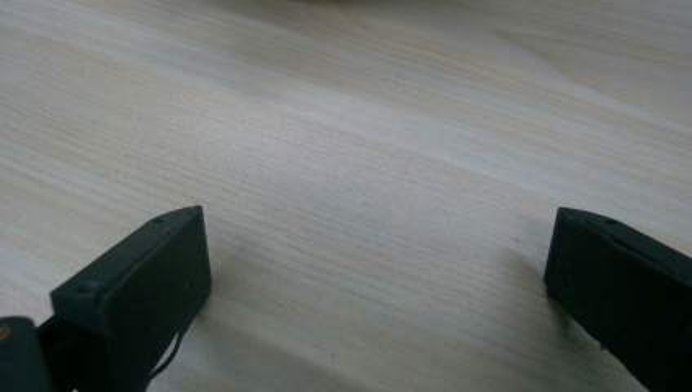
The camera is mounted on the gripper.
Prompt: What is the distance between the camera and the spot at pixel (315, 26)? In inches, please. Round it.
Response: That's 6 inches.

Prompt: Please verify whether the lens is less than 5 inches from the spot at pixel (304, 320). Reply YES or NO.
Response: YES

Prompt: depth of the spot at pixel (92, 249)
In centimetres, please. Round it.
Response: That's 10 centimetres.

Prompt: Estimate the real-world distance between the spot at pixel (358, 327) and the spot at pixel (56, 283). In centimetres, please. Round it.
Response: About 8 centimetres.

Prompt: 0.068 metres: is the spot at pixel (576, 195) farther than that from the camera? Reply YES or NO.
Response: YES

